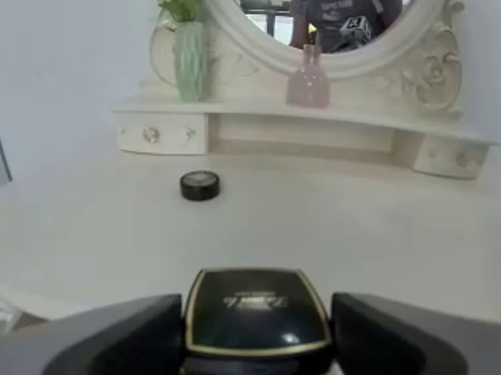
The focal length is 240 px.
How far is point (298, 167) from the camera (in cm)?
38.5
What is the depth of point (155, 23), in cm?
44.3
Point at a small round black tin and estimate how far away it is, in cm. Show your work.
Position in the image: (199, 186)
Opposite edges: (180, 185), (220, 185)
Apparent span = 220 - 180 = 40 px
Actual span ≈ 4.7 cm
Depth = focal length * actual span / apparent span = 240 * 4.7 / 40 = 28.2 cm
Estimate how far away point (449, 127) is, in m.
0.368
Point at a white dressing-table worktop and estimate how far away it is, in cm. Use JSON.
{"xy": [409, 234], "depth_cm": 23.6}
